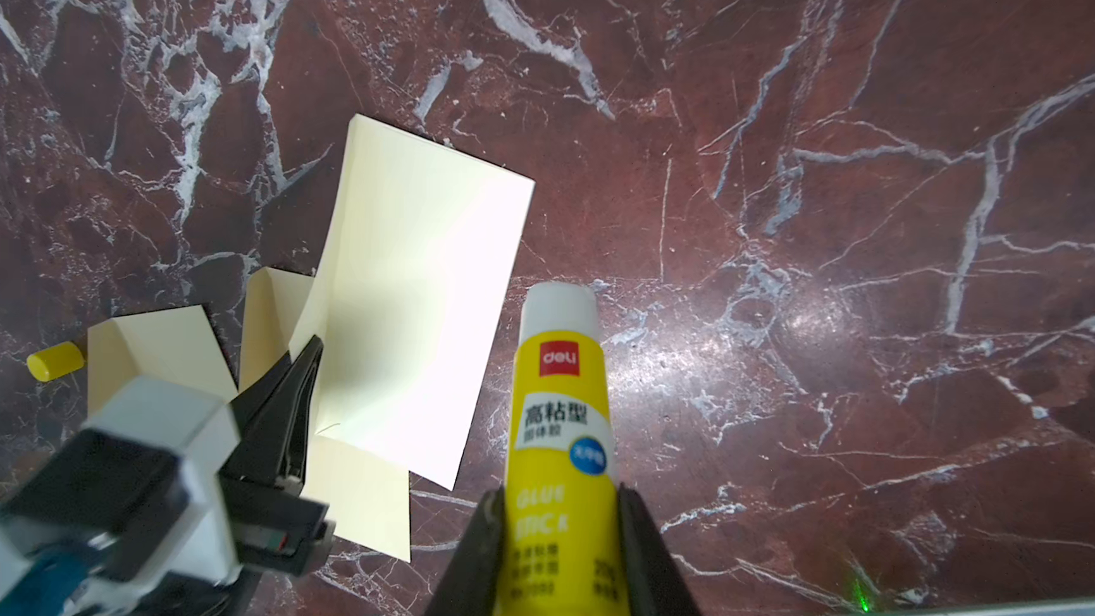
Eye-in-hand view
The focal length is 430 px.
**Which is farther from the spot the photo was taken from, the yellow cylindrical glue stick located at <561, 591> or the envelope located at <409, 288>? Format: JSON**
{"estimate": "envelope"}

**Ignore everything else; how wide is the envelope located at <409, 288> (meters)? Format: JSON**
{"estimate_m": 0.127}

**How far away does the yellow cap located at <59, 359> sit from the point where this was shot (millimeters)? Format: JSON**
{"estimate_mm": 378}

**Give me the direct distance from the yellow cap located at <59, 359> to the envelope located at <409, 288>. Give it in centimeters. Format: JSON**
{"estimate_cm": 36.7}

